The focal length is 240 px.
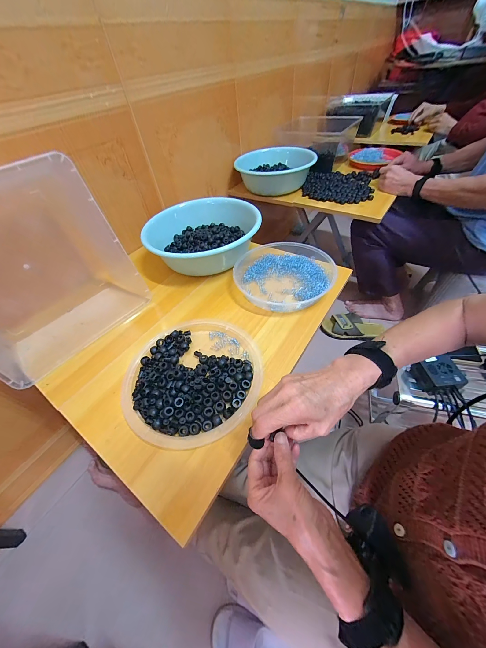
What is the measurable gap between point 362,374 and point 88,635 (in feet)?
2.947

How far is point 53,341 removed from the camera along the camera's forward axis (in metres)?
0.506

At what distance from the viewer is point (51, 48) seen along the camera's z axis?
0.439 meters

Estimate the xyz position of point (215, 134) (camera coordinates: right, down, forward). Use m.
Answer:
(-0.099, -0.695, 0.869)

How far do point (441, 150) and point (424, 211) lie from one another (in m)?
0.899

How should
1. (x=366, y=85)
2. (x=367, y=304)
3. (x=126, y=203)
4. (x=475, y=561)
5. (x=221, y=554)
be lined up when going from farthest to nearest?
(x=366, y=85), (x=367, y=304), (x=126, y=203), (x=221, y=554), (x=475, y=561)

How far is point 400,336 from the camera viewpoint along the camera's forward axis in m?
0.298

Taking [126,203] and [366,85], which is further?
[366,85]

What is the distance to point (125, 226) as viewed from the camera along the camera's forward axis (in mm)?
654

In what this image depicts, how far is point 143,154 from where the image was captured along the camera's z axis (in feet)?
2.112

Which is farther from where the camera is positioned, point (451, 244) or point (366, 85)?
point (366, 85)

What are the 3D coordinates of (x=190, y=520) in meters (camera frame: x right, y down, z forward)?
(-0.065, 0.240, 0.289)

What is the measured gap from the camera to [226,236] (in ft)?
2.089

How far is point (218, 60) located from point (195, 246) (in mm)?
595

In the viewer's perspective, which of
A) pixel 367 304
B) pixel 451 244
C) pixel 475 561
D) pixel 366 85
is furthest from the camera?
pixel 366 85

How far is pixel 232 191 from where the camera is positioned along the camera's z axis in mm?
960

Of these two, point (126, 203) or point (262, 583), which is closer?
point (262, 583)

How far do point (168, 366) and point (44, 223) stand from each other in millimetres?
420

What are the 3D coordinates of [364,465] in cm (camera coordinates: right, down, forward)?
(19.5, 22.8, 38.0)

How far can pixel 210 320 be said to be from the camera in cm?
48.4

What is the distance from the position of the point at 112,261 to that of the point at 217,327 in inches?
13.90

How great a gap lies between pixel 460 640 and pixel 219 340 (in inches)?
16.64

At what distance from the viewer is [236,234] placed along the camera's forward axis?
2.189 ft
